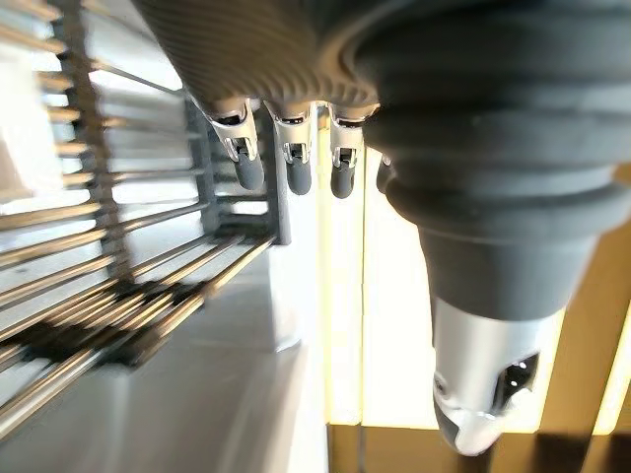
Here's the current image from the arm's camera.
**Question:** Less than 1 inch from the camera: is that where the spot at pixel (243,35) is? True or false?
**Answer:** false

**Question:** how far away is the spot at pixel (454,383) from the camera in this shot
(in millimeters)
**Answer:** 71 millimeters

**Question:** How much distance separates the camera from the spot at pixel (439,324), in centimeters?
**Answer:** 7.0 centimeters

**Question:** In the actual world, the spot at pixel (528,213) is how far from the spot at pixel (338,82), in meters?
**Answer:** 0.049 meters

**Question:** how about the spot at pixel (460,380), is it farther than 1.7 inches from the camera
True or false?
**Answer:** true

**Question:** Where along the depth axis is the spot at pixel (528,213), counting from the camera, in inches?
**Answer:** 1.9 inches

